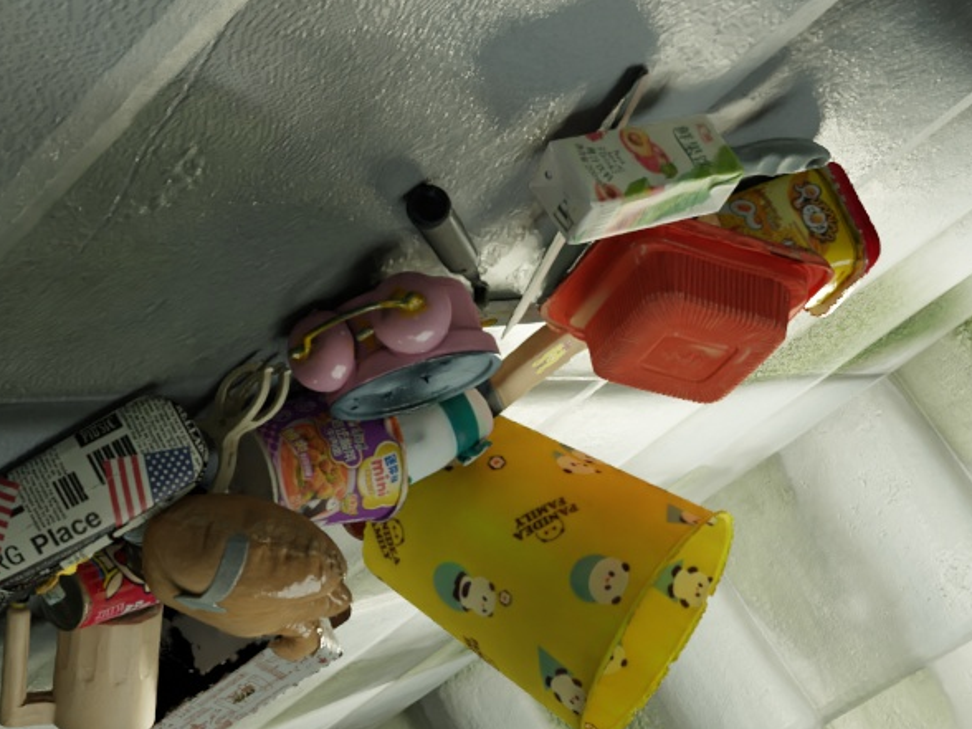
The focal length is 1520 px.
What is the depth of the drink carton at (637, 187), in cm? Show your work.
Opposite edges: (538, 203), (738, 157)
Physical size parallel to the image plane ~ 12.4 cm
Size in pixels = sqrt((738 - 538)**2 + (203 - 157)**2) = 205 px
Depth = focal length * physical size / size in pixels = 1520 * 12.4 / 205 = 91.9 cm
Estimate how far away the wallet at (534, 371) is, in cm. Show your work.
Opposite edges: (489, 413), (576, 338)
Physical size parallel to the image plane ~ 9.7 cm
Size in pixels = sqrt((576 - 489)**2 + (413 - 338)**2) = 115 px
Depth = focal length * physical size / size in pixels = 1520 * 9.7 / 115 = 128.2 cm
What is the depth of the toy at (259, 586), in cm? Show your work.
Opposite edges: (146, 525), (350, 612)
Physical size parallel to the image plane ~ 14.8 cm
Size in pixels = sqrt((350 - 146)**2 + (612 - 525)**2) = 222 px
Depth = focal length * physical size / size in pixels = 1520 * 14.8 / 222 = 101.3 cm
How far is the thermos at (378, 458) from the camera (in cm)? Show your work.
Opposite edges: (238, 458), (487, 446)
Physical size parallel to the image plane ~ 19.9 cm
Size in pixels = sqrt((487 - 238)**2 + (458 - 446)**2) = 249 px
Depth = focal length * physical size / size in pixels = 1520 * 19.9 / 249 = 121.5 cm
